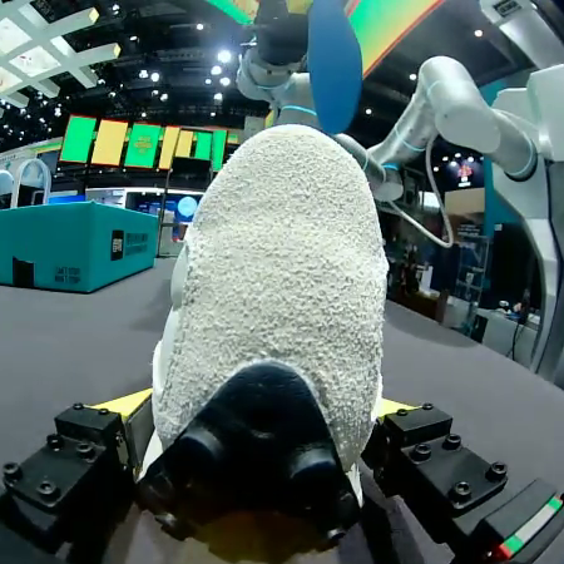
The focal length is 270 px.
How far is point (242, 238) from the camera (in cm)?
6.4
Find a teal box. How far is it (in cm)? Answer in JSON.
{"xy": [77, 247], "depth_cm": 32.1}
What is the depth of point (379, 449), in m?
0.07
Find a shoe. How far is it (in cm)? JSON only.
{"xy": [280, 281], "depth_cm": 6.1}
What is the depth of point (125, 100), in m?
4.25
